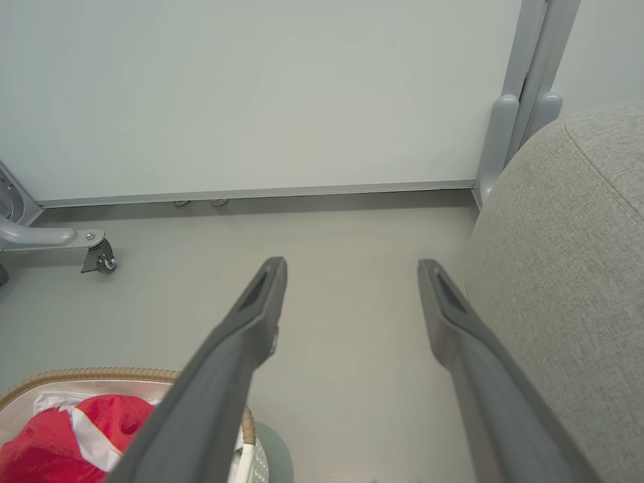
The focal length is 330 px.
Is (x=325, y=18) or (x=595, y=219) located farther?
(x=325, y=18)

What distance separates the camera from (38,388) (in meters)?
0.35

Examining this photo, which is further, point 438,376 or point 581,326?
point 438,376

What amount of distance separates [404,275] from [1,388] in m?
0.67

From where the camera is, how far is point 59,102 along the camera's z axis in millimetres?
563

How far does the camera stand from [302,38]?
466 millimetres

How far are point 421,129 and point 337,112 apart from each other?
146mm

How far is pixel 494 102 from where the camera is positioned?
1.654ft

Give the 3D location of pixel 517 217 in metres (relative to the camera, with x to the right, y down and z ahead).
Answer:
(0.165, -0.021, 0.267)

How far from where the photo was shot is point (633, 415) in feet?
0.48

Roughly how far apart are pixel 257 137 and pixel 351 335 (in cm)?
37.2

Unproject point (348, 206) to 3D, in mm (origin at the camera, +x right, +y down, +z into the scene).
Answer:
(59, -76, 711)

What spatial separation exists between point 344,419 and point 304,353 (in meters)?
0.11

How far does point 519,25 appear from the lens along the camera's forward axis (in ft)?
1.40

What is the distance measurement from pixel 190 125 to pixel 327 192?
27.0 cm

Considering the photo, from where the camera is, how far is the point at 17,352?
55.9 cm

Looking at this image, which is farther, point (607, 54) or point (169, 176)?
point (169, 176)

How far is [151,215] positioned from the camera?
77.8 cm

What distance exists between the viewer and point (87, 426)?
0.32m

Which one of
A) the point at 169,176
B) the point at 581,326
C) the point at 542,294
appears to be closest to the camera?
the point at 581,326

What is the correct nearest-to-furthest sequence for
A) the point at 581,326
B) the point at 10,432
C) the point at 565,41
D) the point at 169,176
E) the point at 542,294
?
the point at 581,326 → the point at 542,294 → the point at 10,432 → the point at 565,41 → the point at 169,176

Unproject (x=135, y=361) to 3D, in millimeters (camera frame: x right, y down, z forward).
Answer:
(-288, 187, 520)

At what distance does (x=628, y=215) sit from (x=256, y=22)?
0.48 metres
